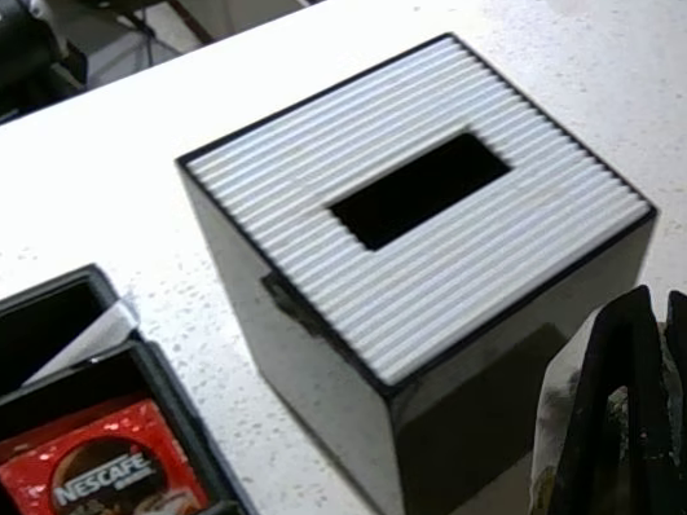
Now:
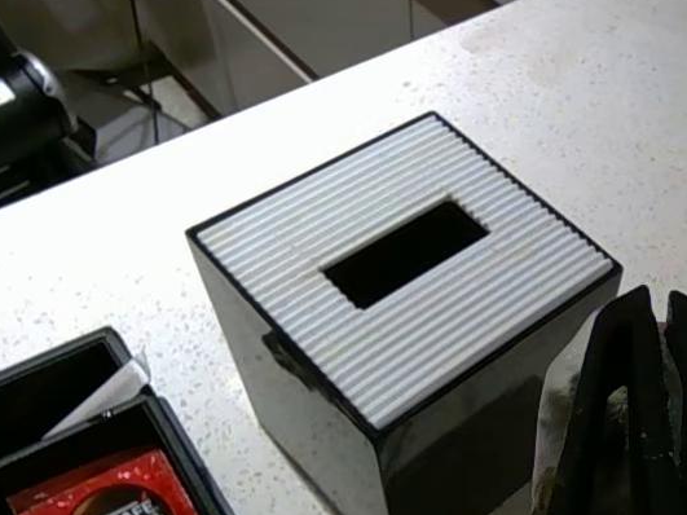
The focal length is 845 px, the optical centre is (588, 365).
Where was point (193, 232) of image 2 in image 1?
[184, 161]
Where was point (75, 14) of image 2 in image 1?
out of view
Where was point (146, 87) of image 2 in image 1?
[140, 13]
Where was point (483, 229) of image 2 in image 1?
[505, 165]
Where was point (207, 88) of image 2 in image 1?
[203, 15]
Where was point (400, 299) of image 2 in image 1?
[414, 241]
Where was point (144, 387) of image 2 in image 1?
[132, 331]
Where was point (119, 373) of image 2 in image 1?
[105, 315]
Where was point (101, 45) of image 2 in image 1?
out of view
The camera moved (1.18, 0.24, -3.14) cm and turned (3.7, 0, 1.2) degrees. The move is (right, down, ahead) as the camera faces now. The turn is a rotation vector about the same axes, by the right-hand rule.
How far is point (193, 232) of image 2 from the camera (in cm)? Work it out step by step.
Match in image 1: (184, 161)
Lens distortion: small
Without the rotation = (184, 161) rotated by (-3.7, 0, -1.2) degrees = (186, 226)
Parallax in x = 186 - 193 = -7 px, too small to triangulate
Estimated depth ≈ 35.1 cm
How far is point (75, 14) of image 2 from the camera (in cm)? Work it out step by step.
Match in image 1: out of view, so can't triangulate
Estimated depth ≈ 159.4 cm
